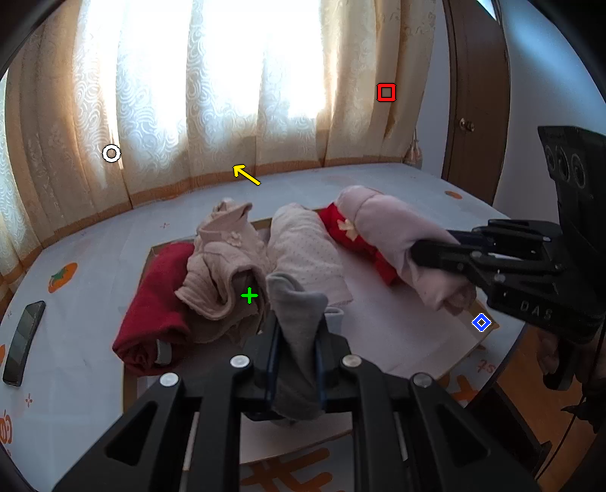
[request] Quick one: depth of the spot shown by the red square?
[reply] 43.5cm.
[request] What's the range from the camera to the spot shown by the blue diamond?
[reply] 14.5cm.
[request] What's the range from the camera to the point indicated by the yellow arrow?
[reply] 45.7cm.
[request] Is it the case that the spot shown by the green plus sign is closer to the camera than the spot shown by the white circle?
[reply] Yes.
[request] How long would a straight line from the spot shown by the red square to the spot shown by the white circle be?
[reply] 63.7cm.
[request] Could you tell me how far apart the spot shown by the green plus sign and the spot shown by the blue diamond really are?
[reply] 19.4cm.
